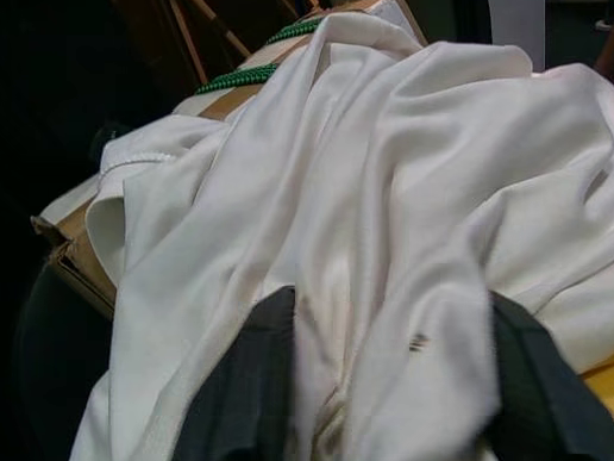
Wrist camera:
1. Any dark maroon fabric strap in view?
no
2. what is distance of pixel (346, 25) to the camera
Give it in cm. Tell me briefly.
The camera sees pixel (346, 25) at a depth of 19.9 centimetres.
